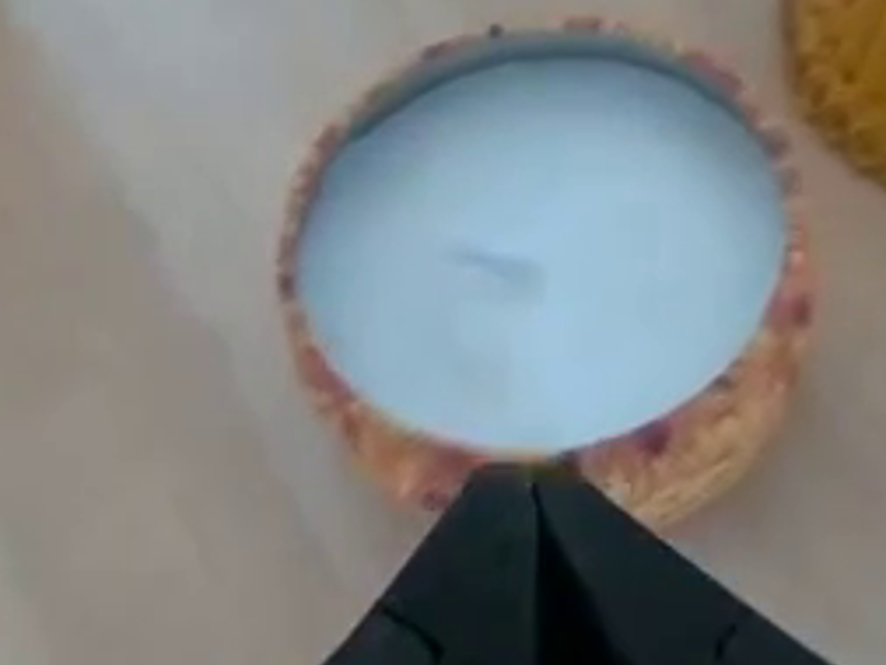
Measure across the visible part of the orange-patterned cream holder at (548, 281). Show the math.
Physical size ≈ 5.8 cm
Opposite edges: (283, 244), (810, 286)
Apparent size = √((810 − 283)² + (286 − 244)²) = 529 px
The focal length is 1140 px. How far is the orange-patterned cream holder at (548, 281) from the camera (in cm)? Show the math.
Distance from the camera = focal length × physical size ÷ apparent size = 1140 × 5.8 ÷ 529 = 12.5 cm
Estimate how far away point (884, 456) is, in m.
0.14
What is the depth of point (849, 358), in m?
0.15
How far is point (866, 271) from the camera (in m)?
0.15
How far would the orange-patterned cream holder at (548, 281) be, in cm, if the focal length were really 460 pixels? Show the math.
Distance from the camera = focal length × physical size ÷ apparent size = 460 × 5.8 ÷ 529 = 5.0 cm
